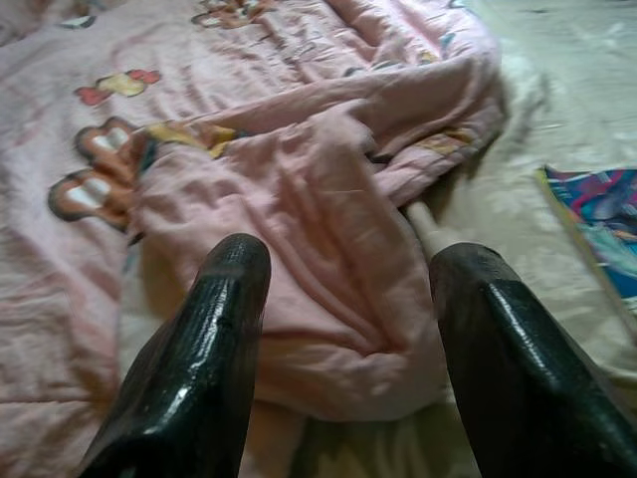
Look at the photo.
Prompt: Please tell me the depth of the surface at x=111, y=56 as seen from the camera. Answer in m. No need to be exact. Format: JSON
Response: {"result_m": 0.59}

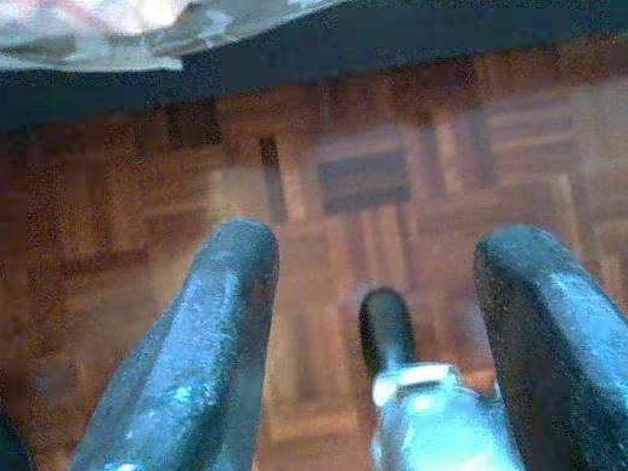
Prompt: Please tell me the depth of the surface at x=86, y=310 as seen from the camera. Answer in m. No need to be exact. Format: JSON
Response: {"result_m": 0.73}

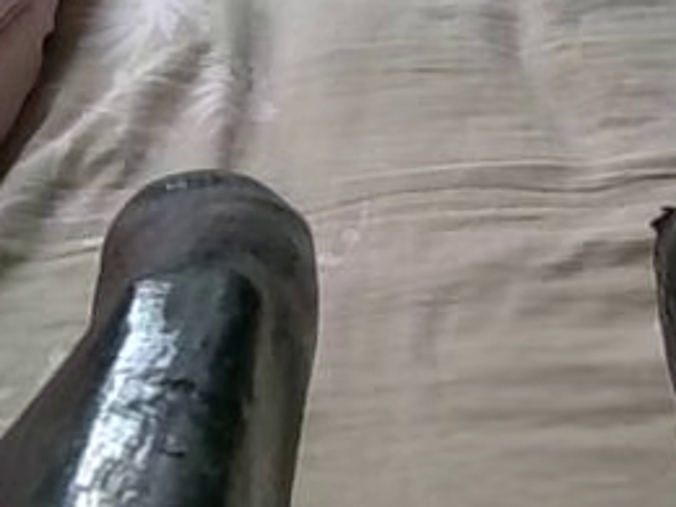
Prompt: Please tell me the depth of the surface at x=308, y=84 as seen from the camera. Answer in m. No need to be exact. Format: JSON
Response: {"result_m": 0.57}

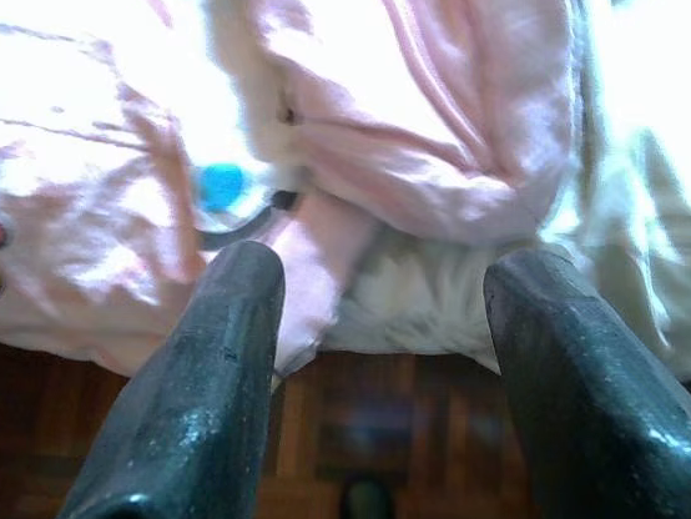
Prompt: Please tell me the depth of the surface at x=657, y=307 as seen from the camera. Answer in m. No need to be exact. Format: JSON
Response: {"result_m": 0.31}

